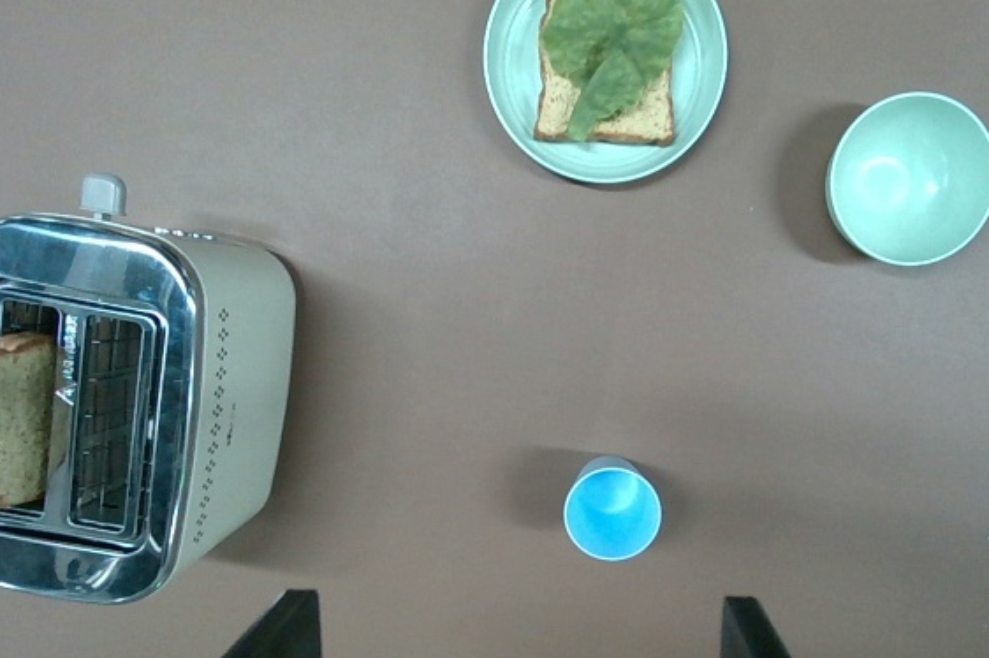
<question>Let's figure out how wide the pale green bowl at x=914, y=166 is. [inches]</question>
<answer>5.3</answer>
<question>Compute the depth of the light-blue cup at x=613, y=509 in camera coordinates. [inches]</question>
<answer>24.0</answer>
